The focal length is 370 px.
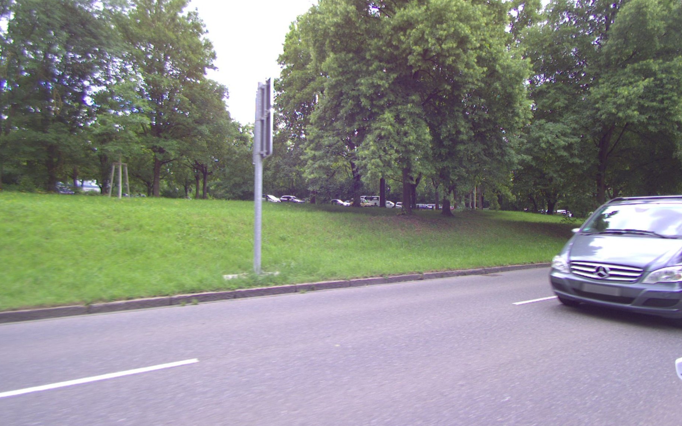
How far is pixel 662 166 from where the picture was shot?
23441mm

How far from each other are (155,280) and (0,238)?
4487 mm

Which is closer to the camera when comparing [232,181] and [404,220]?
[404,220]

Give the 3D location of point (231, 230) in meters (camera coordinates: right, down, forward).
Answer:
(-3.60, 0.56, 12.03)

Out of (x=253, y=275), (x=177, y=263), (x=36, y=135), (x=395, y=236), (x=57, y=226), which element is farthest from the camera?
(x=36, y=135)

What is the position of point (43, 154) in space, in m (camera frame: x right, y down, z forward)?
(-22.25, -4.18, 27.26)

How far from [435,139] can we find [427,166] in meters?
1.50

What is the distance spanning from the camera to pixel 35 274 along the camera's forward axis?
6.94 metres

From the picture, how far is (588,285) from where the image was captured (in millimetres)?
6455

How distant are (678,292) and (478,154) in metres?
12.0

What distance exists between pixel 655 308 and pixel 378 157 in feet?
30.8

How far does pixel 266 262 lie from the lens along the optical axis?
960 cm

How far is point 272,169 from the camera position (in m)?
26.4

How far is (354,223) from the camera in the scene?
15.2 metres

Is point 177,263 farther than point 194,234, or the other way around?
point 194,234

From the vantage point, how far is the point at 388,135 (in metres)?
14.0

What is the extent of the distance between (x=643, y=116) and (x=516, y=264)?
10240mm

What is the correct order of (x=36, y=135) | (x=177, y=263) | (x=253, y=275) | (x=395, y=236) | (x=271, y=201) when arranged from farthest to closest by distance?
(x=36, y=135), (x=271, y=201), (x=395, y=236), (x=177, y=263), (x=253, y=275)

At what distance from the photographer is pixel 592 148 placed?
20.2 meters

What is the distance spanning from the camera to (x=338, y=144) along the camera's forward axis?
53.8ft

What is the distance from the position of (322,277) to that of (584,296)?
5317 mm

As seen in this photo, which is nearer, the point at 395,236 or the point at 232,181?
the point at 395,236

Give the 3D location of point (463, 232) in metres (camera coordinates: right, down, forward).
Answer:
(5.74, 0.88, 17.16)
